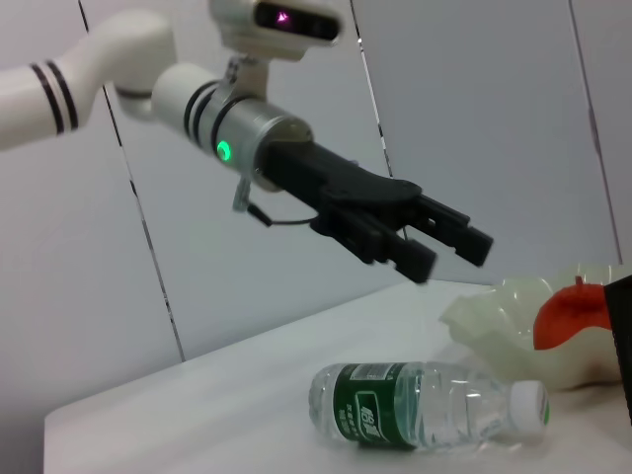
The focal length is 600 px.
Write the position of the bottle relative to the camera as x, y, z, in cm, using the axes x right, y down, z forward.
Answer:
(7.1, 11.7, 42.0)
